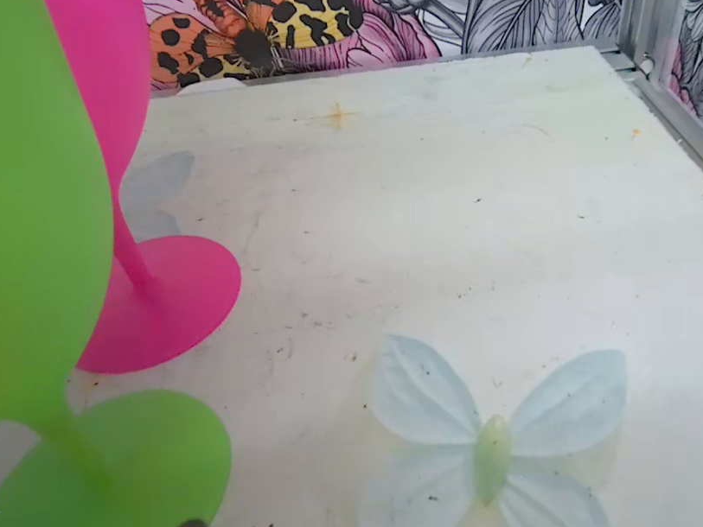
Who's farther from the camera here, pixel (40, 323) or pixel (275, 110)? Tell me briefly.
Pixel (275, 110), I'd say.
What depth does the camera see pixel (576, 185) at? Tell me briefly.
The depth is 30.5 cm.
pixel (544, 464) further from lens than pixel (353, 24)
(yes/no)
No
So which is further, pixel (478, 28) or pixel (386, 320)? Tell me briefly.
Probably pixel (478, 28).
